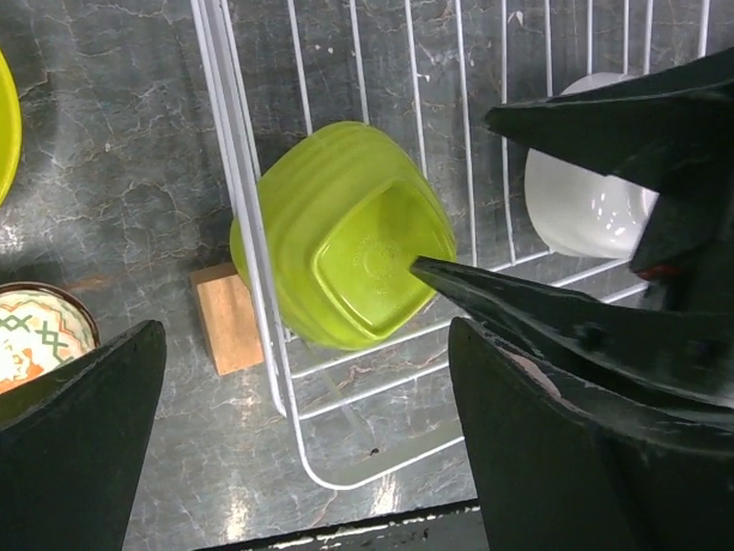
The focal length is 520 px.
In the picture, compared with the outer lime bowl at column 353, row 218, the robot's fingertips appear lower.
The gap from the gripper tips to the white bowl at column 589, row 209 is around 20 cm.
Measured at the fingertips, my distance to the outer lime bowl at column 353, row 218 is 7 cm.
